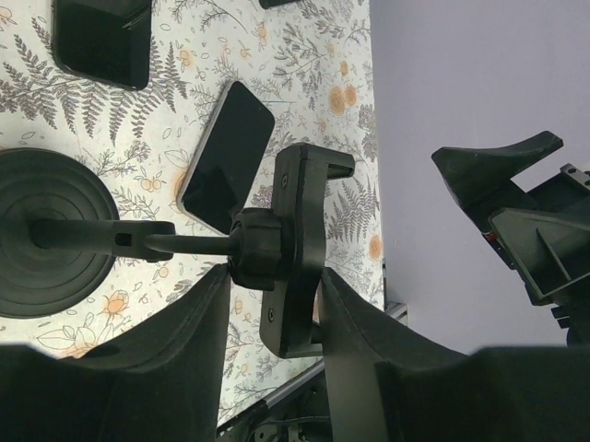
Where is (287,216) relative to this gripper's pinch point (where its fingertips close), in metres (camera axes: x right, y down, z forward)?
(0.004, -0.022, 0.004)

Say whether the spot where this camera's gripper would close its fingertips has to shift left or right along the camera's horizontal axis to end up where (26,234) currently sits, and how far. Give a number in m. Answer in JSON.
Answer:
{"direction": "left", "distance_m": 0.165}

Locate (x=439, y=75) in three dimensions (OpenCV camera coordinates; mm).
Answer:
(233, -235, 650)

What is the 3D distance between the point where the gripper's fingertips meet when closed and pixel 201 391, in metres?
0.062

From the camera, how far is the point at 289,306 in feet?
0.478

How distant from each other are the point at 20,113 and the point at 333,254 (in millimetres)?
395

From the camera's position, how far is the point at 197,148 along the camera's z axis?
36.8 cm

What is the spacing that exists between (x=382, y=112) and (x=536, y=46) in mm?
241

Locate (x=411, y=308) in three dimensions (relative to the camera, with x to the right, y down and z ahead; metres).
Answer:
(0.215, 0.163, 0.738)

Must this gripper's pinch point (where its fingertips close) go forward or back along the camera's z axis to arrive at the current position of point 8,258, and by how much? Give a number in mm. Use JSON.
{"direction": "forward", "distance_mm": 89}

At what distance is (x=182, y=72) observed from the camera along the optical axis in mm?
354

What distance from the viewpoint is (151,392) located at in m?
0.057

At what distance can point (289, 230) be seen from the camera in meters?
0.150

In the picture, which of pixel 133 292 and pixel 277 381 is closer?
pixel 133 292

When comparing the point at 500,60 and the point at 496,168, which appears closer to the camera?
the point at 496,168

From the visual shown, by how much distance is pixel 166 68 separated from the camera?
0.341 m

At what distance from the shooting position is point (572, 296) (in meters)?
0.354

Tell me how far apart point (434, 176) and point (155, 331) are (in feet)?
2.162

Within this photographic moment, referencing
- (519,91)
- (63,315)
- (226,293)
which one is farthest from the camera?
(519,91)

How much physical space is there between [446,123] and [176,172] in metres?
0.481

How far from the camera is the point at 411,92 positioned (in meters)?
0.680

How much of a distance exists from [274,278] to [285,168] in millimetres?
45

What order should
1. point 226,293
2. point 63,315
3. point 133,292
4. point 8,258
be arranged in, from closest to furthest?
point 226,293, point 8,258, point 63,315, point 133,292

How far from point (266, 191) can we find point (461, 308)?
439mm

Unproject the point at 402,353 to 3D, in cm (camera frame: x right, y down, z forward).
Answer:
(1.9, 2.4, 7.2)

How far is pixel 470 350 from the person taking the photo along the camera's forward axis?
686 mm

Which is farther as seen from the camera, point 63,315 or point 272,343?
point 63,315
